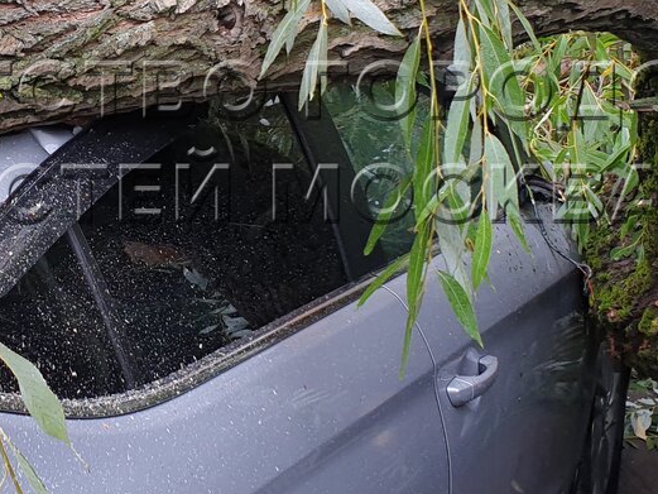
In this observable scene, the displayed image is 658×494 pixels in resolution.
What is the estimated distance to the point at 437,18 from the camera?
93.9 inches

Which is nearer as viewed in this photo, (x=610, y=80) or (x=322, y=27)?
(x=322, y=27)

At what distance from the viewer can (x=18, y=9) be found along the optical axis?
2054 millimetres

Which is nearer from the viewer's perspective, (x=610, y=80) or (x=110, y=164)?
(x=110, y=164)

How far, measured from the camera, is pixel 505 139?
9.09ft

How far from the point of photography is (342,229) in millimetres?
2675

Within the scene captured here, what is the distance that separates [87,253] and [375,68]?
704 millimetres

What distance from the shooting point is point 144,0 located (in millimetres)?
2136

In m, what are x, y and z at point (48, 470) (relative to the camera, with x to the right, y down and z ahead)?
(-0.34, 0.28, 1.71)

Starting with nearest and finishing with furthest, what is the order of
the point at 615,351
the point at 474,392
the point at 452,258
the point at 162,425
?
the point at 162,425
the point at 452,258
the point at 474,392
the point at 615,351

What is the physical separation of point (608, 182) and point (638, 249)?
10.8 inches

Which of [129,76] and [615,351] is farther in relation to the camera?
[615,351]

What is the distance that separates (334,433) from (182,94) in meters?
0.58

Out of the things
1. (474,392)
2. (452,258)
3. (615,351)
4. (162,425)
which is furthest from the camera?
(615,351)

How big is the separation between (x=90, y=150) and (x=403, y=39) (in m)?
0.59

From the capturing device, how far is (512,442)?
10.1 feet

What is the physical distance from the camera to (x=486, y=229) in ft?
7.07

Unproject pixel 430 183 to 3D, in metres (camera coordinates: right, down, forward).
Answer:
(0.15, -0.10, 2.17)

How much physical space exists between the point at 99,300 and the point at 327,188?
0.80 metres

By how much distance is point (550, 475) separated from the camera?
342 centimetres

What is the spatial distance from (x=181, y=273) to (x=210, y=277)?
77 mm

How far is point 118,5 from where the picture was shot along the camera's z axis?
2.12 m

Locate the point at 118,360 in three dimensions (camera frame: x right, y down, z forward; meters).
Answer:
(-0.29, 0.16, 1.95)
